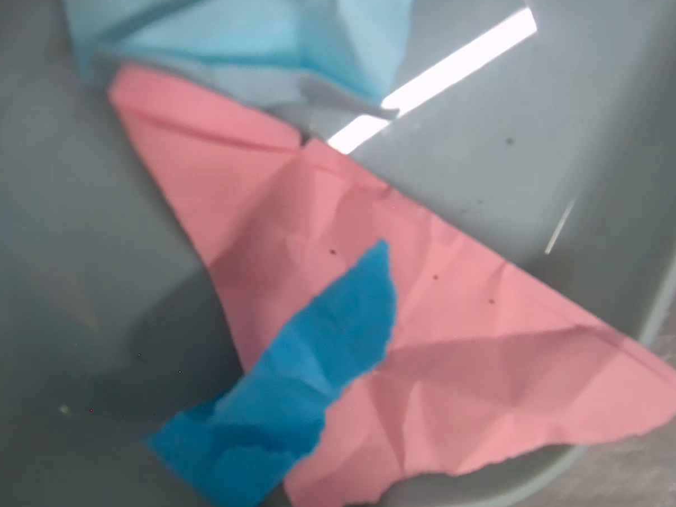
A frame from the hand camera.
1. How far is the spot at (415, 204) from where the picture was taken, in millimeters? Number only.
66
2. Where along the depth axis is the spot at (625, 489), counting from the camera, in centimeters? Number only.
14.6
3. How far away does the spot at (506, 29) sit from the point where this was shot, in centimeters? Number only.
6.7
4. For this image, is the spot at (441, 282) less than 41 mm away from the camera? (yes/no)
no
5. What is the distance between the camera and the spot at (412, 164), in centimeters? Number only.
7.0
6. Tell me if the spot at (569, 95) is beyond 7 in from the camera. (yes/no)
no
